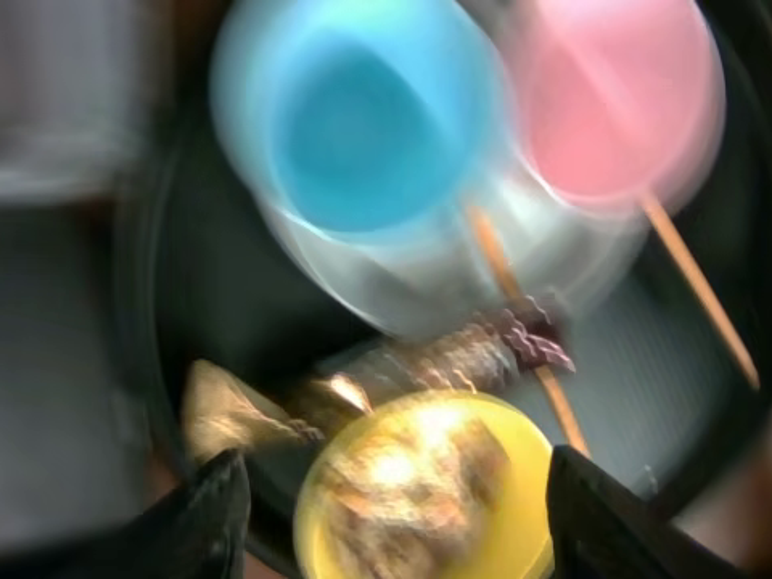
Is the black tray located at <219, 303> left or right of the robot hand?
Left
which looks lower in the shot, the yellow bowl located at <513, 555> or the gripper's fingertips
The yellow bowl located at <513, 555>
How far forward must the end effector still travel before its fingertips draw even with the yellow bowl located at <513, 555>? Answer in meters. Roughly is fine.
0.11 metres
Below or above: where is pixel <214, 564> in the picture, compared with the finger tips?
Below
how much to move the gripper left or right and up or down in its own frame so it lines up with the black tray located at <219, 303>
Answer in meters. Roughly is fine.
Left 0.08 metres, down 0.04 metres
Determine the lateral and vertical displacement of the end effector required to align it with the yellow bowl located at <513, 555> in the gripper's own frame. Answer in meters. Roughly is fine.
Right 0.06 metres, down 0.16 metres
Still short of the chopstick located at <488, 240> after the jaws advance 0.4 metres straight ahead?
No
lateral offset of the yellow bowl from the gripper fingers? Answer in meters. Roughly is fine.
Right 0.06 metres
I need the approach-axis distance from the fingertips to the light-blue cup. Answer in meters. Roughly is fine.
0.17 metres
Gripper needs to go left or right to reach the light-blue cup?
Left
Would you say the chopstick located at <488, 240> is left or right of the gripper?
Right
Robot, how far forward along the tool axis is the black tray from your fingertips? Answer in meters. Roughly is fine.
0.14 metres
